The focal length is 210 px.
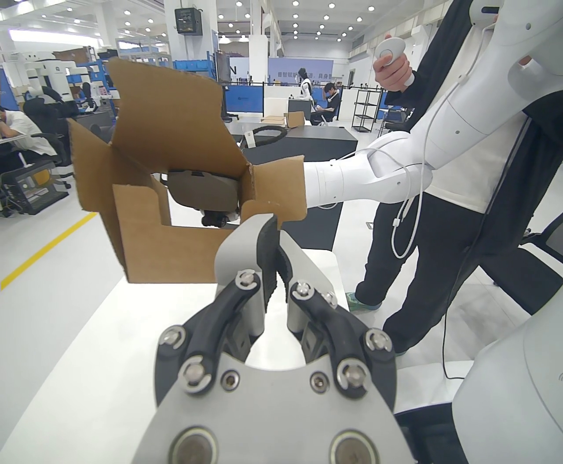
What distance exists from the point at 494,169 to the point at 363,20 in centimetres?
812.8

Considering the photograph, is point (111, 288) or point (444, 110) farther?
point (111, 288)

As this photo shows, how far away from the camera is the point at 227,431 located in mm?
48

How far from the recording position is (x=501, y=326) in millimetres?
1157

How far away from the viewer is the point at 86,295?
50.28 inches

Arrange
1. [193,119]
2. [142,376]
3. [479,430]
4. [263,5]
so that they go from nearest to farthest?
[193,119] < [479,430] < [142,376] < [263,5]

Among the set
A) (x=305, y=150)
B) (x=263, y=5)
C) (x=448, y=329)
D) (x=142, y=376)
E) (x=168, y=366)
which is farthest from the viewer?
(x=263, y=5)

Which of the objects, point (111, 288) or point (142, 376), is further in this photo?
point (111, 288)

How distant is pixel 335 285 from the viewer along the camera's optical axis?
21.69 inches

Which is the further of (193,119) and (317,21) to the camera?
(317,21)

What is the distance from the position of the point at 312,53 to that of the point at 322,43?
1.207 ft

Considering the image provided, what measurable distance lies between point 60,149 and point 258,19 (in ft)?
20.526

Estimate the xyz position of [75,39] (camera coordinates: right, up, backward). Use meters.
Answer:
(-4.842, 4.741, -4.416)

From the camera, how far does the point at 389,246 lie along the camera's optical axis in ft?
2.853

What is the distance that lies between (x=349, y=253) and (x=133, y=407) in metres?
1.648

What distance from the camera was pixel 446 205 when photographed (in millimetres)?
557

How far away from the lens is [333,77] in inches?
240.00

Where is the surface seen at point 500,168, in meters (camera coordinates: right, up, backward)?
(0.514, 0.151, -0.439)

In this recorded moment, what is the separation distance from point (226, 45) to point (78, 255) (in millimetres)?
7214

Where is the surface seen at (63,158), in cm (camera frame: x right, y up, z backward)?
(-279.3, 100.9, -259.3)

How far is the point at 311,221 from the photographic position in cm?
123.1

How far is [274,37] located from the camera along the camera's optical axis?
5847 millimetres

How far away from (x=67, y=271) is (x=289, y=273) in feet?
6.604
